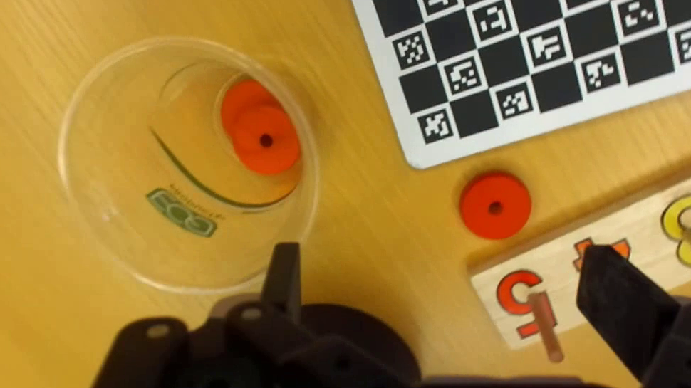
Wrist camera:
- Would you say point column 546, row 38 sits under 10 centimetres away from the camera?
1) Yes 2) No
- 2
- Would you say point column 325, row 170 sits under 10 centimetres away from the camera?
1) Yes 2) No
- 2
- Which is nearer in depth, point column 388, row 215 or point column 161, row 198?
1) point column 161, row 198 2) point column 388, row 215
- 1
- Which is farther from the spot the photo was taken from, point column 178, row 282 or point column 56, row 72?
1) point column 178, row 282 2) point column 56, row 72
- 2
